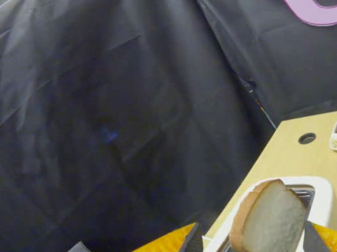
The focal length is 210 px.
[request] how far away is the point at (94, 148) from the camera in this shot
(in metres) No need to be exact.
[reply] about 0.71 m
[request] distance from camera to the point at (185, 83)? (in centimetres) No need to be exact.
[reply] about 84 cm
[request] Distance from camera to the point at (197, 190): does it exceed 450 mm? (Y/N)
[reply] Y
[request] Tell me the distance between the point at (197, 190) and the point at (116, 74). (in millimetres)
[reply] about 605 mm
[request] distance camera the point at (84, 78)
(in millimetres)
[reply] about 711 mm
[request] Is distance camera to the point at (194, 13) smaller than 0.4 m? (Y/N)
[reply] N
